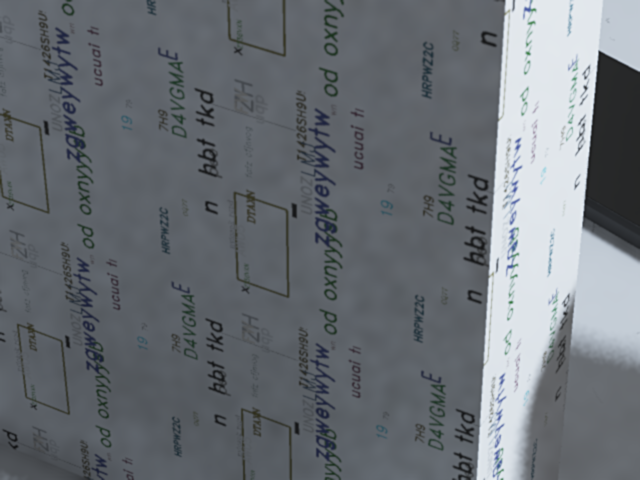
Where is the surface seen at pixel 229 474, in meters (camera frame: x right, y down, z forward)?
(-0.023, 0.061, 0.559)

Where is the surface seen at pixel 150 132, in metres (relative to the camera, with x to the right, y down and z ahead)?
(-0.039, -0.025, 0.502)

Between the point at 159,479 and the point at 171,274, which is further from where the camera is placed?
the point at 159,479

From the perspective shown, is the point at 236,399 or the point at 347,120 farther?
the point at 236,399

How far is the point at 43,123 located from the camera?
1.700 feet

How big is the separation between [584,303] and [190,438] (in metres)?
0.149

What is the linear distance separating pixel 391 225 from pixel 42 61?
0.093 m

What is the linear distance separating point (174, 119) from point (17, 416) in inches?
5.16

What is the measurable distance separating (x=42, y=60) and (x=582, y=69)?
12.6 cm

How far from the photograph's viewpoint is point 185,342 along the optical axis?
538 mm

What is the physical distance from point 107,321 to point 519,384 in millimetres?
107

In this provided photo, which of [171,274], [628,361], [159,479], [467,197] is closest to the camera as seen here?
[467,197]

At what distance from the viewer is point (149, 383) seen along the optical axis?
554 millimetres

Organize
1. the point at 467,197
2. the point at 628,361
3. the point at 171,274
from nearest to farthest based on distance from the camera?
the point at 467,197
the point at 171,274
the point at 628,361

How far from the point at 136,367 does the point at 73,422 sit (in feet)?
0.120

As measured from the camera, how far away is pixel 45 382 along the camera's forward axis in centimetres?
57.6

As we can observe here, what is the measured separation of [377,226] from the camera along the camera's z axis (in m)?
0.483

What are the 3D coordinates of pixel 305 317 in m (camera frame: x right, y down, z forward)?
(-0.003, 0.018, 0.511)

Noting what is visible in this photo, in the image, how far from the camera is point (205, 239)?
0.513 meters

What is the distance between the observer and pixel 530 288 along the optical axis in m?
0.505

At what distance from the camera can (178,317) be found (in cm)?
53.4

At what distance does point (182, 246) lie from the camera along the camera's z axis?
0.518 metres
